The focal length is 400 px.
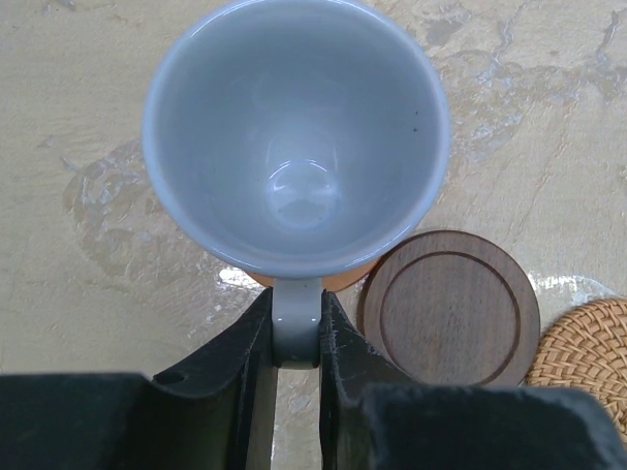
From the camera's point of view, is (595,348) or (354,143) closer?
(354,143)

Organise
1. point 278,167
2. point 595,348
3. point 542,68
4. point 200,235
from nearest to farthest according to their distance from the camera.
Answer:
1. point 200,235
2. point 278,167
3. point 595,348
4. point 542,68

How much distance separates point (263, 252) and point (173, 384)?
0.06 m

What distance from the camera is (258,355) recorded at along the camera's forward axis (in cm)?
8.6

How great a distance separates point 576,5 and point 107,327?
1.032 ft

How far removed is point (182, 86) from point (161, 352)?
0.14 metres

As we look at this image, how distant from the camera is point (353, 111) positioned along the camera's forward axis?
139mm

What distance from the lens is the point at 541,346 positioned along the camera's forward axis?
19.7 centimetres

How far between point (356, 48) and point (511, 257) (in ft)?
0.45

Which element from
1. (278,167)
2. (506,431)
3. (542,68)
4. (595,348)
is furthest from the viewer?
(542,68)

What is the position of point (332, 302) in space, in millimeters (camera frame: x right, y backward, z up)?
(6, -127, -21)

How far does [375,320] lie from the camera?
0.20m

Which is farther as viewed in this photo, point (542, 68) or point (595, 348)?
point (542, 68)

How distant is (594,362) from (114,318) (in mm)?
243

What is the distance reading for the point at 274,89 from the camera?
13.7 centimetres

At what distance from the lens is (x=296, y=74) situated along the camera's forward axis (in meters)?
0.13

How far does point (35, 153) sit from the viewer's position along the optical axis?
22.3 centimetres

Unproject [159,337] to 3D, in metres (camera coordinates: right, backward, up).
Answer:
(-0.079, -0.208, -0.052)

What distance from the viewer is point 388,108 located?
0.13 metres

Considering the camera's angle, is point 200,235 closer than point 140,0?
Yes

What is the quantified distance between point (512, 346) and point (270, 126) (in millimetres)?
156

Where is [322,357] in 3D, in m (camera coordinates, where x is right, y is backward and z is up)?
(0.002, -0.085, -0.026)

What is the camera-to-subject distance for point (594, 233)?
0.21 meters
